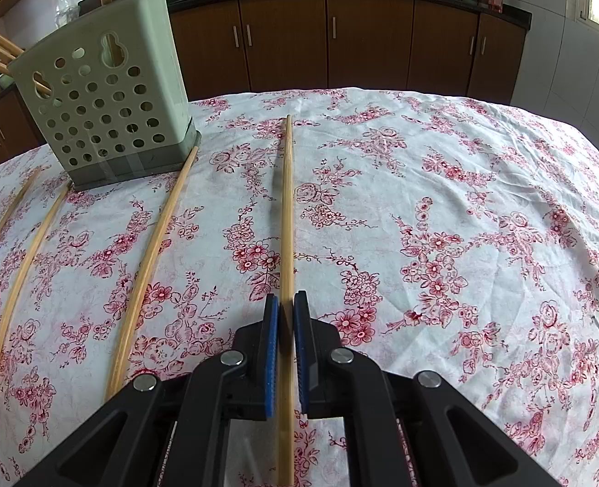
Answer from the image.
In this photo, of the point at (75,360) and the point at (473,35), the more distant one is the point at (473,35).
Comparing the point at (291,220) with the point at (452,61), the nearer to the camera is the point at (291,220).
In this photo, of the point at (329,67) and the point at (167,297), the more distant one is the point at (329,67).
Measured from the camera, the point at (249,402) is 66 mm away.
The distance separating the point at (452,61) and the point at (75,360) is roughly 1585 mm.
